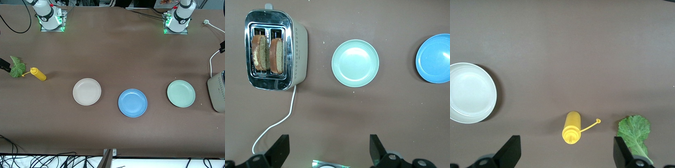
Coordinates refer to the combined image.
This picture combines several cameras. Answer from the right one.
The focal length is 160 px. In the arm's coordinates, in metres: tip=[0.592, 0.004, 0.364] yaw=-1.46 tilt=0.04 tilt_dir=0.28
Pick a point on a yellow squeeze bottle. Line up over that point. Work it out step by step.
Yellow squeeze bottle: pixel (571, 128)
Where the gripper would land: (575, 91)
Offset right in the picture ~ -0.008 m
Offset up in the picture ~ -0.075 m
Picture right, in the arm's axes = (cos(yaw), sin(yaw)) = (cos(-1.46), sin(-1.46)) = (0.111, -0.994)
Picture up, in the arm's axes = (-sin(yaw), cos(yaw)) = (0.994, 0.111)
Move = offset right * picture right + offset up * picture up = -0.008 * (0.111, -0.994) + (-0.075) * (0.994, 0.111) = (-0.075, 0.000) m
Goal = tip + move = (0.592, 0.004) + (-0.075, 0.000) = (0.517, 0.004) m
Distance to move = sqrt((-0.075)**2 + 0.000**2) = 0.075 m
Lined up before moving (within 0.02 m)? 0.075 >= 0.02, so no
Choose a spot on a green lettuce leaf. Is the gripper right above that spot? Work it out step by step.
Green lettuce leaf: pixel (634, 133)
Where the gripper would land: (575, 91)
Offset right in the picture ~ 0.194 m
Offset up in the picture ~ -0.139 m
Picture right, in the arm's axes = (cos(yaw), sin(yaw)) = (cos(-1.46), sin(-1.46)) = (0.111, -0.994)
Picture up, in the arm's axes = (-sin(yaw), cos(yaw)) = (0.994, 0.111)
Move = offset right * picture right + offset up * picture up = 0.194 * (0.111, -0.994) + (-0.139) * (0.994, 0.111) = (-0.117, -0.208) m
Goal = tip + move = (0.592, 0.004) + (-0.117, -0.208) = (0.475, -0.204) m
Distance to move = sqrt((-0.117)**2 + (-0.208)**2) = 0.239 m
Lined up (within 0.02 m)? 0.239 >= 0.02, so no
